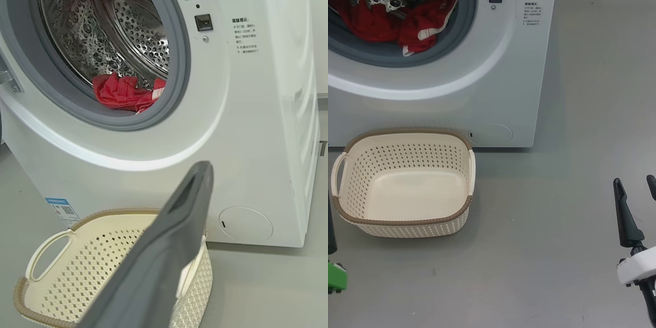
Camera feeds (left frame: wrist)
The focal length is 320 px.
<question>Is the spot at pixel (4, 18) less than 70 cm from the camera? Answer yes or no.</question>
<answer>yes</answer>
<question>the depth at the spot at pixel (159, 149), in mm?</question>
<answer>600 mm</answer>
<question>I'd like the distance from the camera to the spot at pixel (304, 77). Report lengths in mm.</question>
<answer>568 mm</answer>
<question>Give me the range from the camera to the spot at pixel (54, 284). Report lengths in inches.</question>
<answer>25.3 in</answer>
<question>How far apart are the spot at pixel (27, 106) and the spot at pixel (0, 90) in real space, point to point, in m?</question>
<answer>0.047 m</answer>
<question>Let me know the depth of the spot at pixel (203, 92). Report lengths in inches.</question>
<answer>19.2 in</answer>
